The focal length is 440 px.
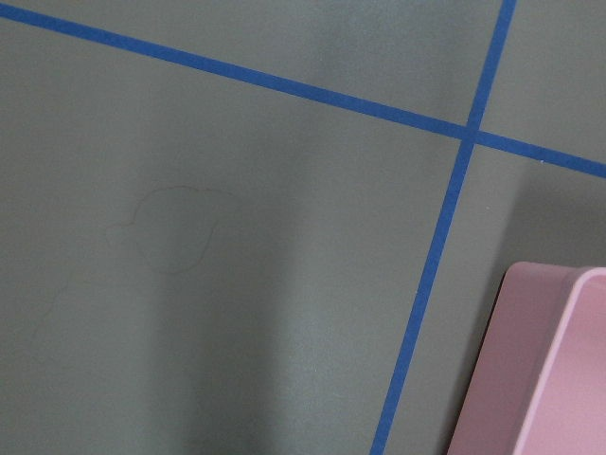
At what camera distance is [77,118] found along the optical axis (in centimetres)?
33.2

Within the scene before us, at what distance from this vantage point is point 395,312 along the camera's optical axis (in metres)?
0.333

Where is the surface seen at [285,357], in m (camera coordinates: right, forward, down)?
(-0.014, 0.338, 0.102)

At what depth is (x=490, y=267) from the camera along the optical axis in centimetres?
32.9

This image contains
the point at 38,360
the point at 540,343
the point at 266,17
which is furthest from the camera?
the point at 38,360

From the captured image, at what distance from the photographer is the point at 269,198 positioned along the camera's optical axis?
33.1 cm

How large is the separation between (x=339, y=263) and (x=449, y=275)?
0.083 m

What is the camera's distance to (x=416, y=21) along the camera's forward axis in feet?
1.049

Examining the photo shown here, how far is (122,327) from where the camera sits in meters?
0.341

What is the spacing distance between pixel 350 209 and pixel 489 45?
156mm

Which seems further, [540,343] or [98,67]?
[98,67]

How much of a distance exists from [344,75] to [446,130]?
0.282 ft

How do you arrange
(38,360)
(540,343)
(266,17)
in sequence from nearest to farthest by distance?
(540,343), (266,17), (38,360)

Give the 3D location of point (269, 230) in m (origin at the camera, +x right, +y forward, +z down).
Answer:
(-0.026, 0.333, 0.004)

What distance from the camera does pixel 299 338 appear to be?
337 mm

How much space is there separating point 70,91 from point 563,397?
0.442m

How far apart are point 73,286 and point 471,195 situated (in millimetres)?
312

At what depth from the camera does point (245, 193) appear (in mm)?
332

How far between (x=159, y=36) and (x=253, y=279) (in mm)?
195

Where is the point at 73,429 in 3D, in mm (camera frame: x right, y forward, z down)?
(-184, 347, 162)

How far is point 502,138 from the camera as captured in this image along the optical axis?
32.3 centimetres

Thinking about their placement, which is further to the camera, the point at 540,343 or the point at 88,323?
the point at 88,323
